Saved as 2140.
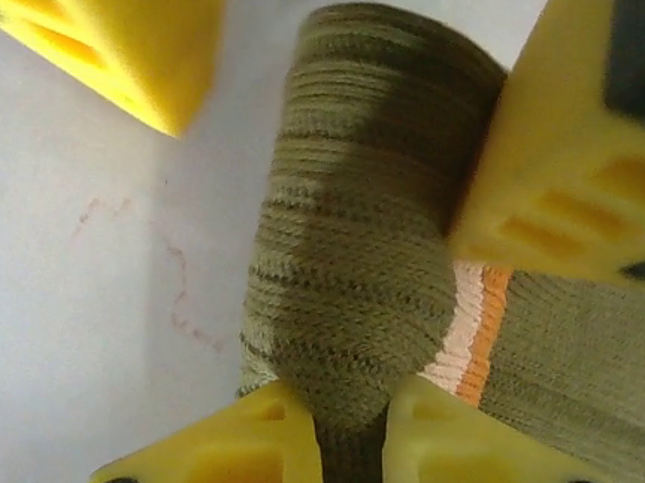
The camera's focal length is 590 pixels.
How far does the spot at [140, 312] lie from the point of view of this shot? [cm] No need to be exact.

About 11 cm.

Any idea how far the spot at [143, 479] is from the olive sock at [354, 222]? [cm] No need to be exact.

About 4 cm.

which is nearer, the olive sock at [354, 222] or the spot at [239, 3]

The olive sock at [354, 222].

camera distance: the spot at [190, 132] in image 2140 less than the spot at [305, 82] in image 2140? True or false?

False.

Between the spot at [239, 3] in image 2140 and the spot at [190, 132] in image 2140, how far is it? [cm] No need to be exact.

About 3 cm.

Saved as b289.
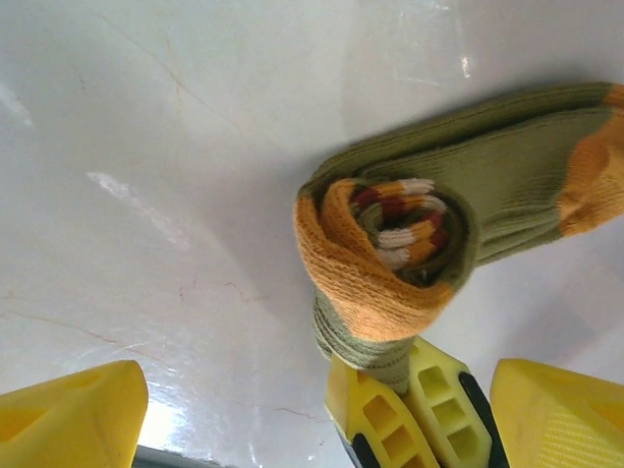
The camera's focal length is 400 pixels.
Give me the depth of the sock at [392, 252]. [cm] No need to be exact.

About 11 cm.

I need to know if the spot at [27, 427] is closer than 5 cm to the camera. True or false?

False.

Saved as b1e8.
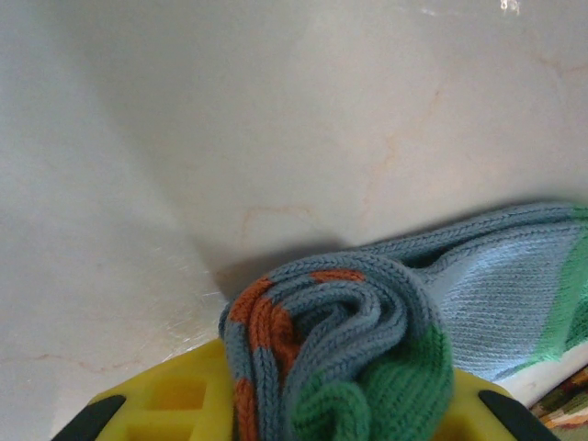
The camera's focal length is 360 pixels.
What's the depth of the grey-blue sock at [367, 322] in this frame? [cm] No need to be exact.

About 7 cm.

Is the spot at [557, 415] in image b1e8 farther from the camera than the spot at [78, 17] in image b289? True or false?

True.

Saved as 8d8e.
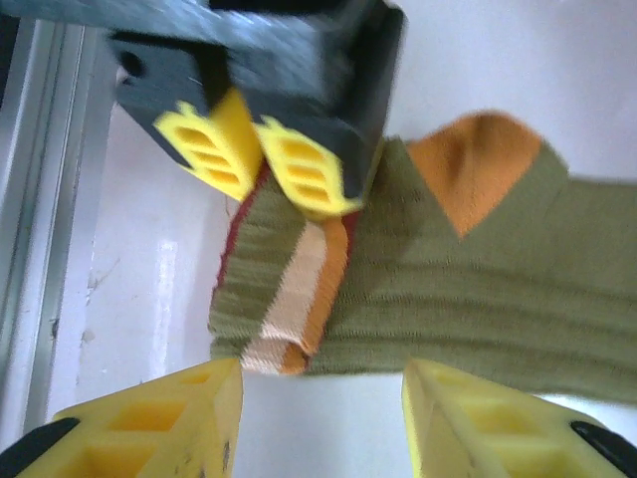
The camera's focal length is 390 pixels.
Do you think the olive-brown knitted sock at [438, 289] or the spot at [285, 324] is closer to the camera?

The spot at [285, 324].

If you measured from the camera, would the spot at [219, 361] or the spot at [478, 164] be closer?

The spot at [219, 361].

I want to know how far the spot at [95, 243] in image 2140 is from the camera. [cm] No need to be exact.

About 11 cm.

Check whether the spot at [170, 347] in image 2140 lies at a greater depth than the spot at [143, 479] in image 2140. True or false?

True.

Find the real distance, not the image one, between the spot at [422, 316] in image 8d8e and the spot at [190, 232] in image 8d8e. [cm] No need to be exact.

About 10 cm.

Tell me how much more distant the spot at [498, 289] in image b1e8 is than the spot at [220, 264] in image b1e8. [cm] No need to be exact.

About 3 cm.

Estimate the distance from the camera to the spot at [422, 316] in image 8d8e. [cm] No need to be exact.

About 14 cm.

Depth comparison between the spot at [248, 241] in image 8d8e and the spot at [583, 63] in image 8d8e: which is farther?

The spot at [583, 63] in image 8d8e.

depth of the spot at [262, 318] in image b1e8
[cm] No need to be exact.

About 7 cm.

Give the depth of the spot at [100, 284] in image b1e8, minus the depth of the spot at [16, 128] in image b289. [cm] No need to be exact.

-3 cm.

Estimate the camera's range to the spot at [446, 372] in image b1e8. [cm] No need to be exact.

About 6 cm.

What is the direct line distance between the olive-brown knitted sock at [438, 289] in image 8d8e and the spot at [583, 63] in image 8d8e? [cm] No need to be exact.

About 13 cm.

